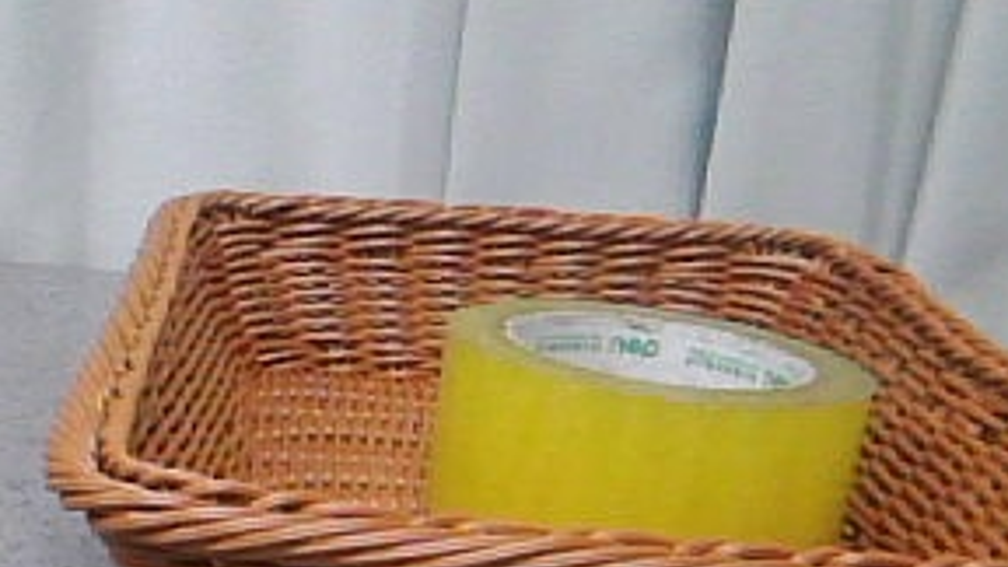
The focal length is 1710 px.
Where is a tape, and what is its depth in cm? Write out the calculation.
Location: (589, 414)
Endpoints: (438, 399), (859, 445)
Size in the image = √((859 - 438)² + (445 - 399)²) = 424 px
True size ≈ 10.4 cm
Distance = focal length · true size / size in the image = 1710 · 10.4 / 424 = 41.9 cm
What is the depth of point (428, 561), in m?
0.29
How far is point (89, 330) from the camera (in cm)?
67.7
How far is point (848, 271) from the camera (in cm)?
57.2
